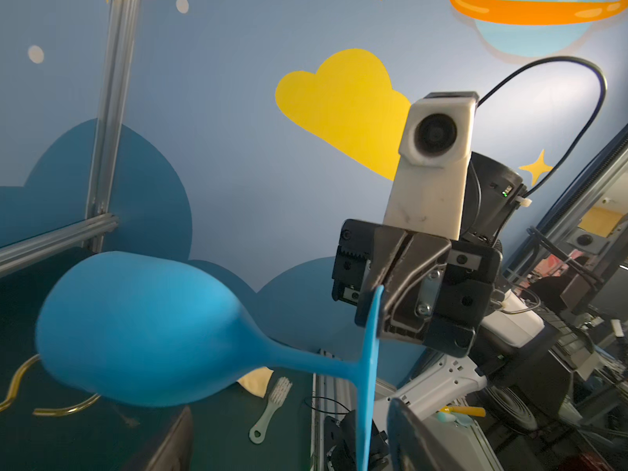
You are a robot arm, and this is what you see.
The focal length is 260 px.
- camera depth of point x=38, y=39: 41.7 centimetres
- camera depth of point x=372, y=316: 11.2 centimetres
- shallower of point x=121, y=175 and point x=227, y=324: point x=227, y=324
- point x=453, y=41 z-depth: 57.5 centimetres
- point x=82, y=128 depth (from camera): 55.0 centimetres
